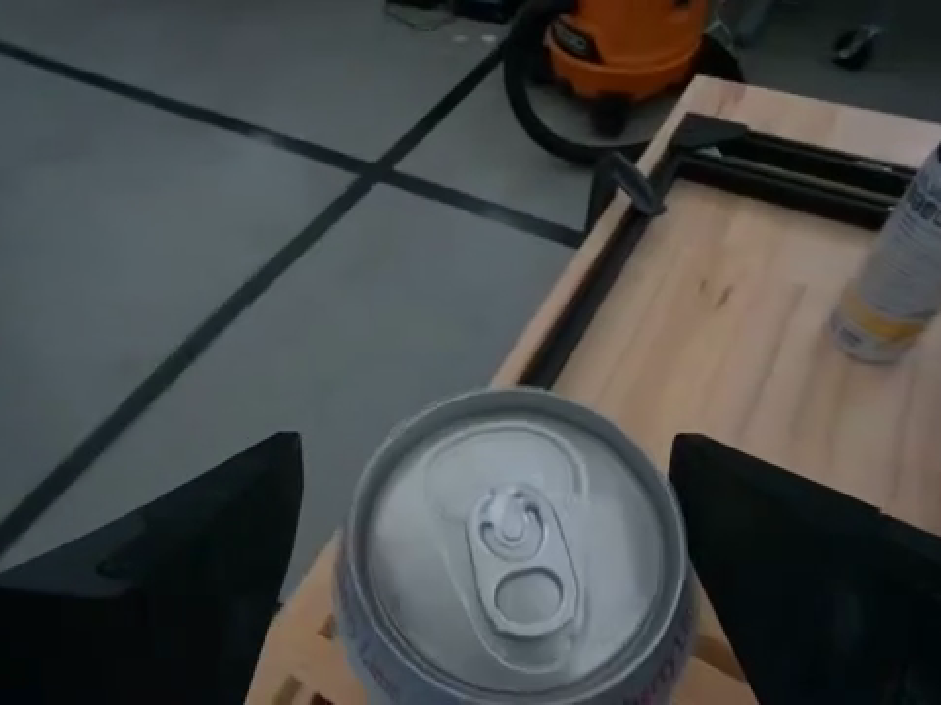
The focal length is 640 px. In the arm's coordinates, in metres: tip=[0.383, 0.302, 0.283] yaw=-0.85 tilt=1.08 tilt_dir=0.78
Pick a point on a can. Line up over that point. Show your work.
Can: pixel (512, 590)
Going straight down, the gripper lands at: (499, 468)
Error right in the picture ≈ 0.002 m
Error up in the picture ≈ -0.024 m
Picture right, in the arm's axes = (cos(yaw), sin(yaw)) = (cos(-0.85), sin(-0.85)) = (0.660, -0.751)
Picture up, in the arm's axes = (-sin(yaw), cos(yaw)) = (0.751, 0.660)
Move = error right · picture right + error up · picture up = 0.002 · (0.660, -0.751) + (-0.024) · (0.751, 0.660) = (-0.017, -0.017) m
New position = tip + move = (0.383, 0.302) + (-0.017, -0.017) = (0.366, 0.285) m
Length of the move = √((-0.017)² + (-0.017)²) = 0.024 m
Already lined up (within 0.02 m)? 0.024 ≥ 0.02, so no
